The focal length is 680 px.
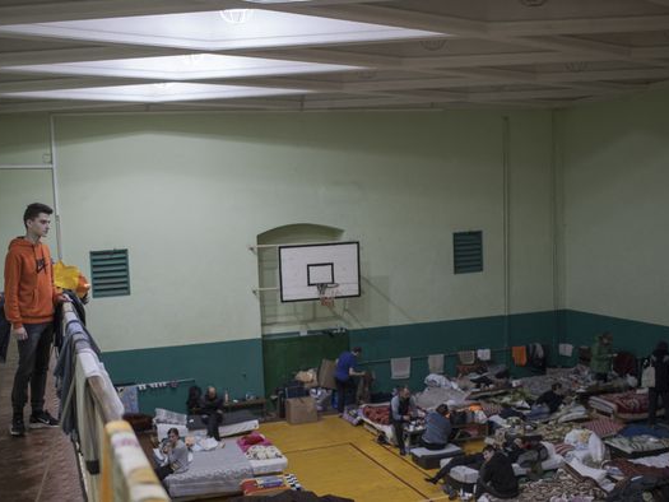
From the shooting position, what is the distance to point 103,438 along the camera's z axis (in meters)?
2.17

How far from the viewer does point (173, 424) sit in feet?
35.2

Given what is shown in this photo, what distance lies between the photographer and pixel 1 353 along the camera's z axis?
181 inches

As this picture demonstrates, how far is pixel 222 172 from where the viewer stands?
37.3ft

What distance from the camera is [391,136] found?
12305mm

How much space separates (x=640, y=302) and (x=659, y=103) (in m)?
3.36

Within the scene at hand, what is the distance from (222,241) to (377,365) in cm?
361

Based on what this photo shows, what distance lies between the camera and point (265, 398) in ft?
38.8

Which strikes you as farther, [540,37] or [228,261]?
[228,261]

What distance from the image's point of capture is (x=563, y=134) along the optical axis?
13.3 metres

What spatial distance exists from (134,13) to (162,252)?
604 centimetres

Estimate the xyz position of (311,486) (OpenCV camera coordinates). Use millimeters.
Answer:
(-300, 3068, 8934)

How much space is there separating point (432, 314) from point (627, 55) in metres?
5.95

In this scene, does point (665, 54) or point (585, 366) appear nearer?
point (665, 54)

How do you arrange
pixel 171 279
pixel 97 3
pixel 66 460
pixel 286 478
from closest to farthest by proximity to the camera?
pixel 66 460 < pixel 97 3 < pixel 286 478 < pixel 171 279

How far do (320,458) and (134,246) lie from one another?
444 cm

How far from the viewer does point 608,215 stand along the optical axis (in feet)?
41.0

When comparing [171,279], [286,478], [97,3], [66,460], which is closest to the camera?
[66,460]

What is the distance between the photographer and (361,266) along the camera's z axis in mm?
12274

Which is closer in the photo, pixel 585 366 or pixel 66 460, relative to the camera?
pixel 66 460

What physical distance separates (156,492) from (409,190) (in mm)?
11189

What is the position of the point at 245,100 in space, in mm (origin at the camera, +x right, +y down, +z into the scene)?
(-1385, -2342, 10607)

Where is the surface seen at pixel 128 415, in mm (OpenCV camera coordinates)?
(-3083, 2464, 10184)
